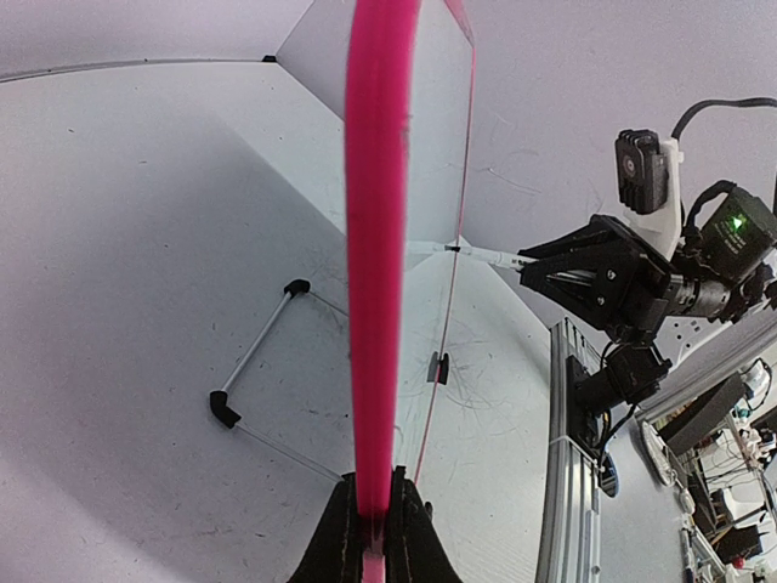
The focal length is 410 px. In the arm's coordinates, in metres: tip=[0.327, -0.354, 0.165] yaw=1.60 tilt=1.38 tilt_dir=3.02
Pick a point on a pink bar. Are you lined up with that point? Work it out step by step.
Pink bar: at (384, 23)
Spot straight below the gripper: (201, 561)
Gap right in the image ≈ -0.058 m, after correcting for the viewing angle (in raw pixels, the point is right of the landing spot)
Gap up in the image ≈ 0.007 m
Image right, in the arm's axes = (cos(yaw), sin(yaw)) = (cos(1.60), sin(1.60)) = (-0.029, 1.000)
Image up, in the arm's axes = (-sin(yaw), cos(yaw)) = (-1.000, -0.029)
Move = gap right × image right + gap up × image up = -0.058 × (-0.029, 1.000) + 0.007 × (-1.000, -0.029) = (-0.005, -0.058) m
New position = tip + move = (0.327, -0.354) + (-0.005, -0.058) = (0.322, -0.412) m
Distance to move = √((-0.005)² + (-0.058)²) = 0.058 m
Lined up (within 0.02 m)? 0.058 ≥ 0.02, so no
